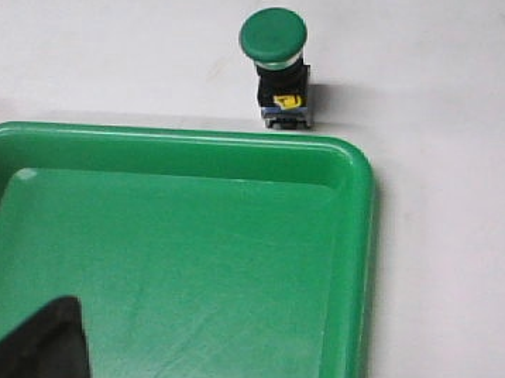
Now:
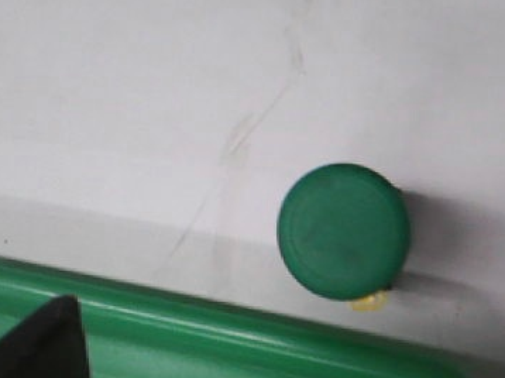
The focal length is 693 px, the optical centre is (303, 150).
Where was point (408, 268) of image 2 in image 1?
[321, 119]
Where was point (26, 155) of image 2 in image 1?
[85, 89]
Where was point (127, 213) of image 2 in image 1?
[148, 111]
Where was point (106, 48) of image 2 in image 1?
[137, 34]
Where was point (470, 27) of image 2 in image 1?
[350, 5]
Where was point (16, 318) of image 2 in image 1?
[74, 170]
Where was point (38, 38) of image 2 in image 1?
[95, 33]
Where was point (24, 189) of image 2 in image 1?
[83, 105]
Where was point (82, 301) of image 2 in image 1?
[123, 131]
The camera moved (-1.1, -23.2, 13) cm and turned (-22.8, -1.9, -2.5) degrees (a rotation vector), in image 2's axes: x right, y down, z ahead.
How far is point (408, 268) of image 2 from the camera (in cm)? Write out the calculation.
Match in image 1: (321, 119)
Lens distortion: small
With the camera's turn undone = (321, 119) rotated by (22.8, 1.9, 2.5) degrees = (355, -177)
Disparity in y = -177 - 268 = -445 px
Pixels from centre = -177 - 150 = -327 px
Depth = (focal length × move down - pixels from centre × move ahead) / disparity = (693 × (-23.2) - (-327) × 13) / (-445) = (-16077.6 - (-4251)) / (-445) = -11826.6 / (-445) = 26.6 cm
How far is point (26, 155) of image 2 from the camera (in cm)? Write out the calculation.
Match in image 1: (85, 89)
Lens distortion: small
With the camera's turn undone = (85, 89) rotated by (22.8, 1.9, 2.5) degrees = (94, -224)
Disparity in y = -224 - 155 = -379 px
Pixels from centre = -224 - 150 = -374 px
Depth = (focal length × move down - pixels from centre × move ahead) / disparity = (693 × (-23.2) - (-374) × 13) / (-379) = (-16077.6 - (-4862)) / (-379) = -11215.6 / (-379) = 29.6 cm
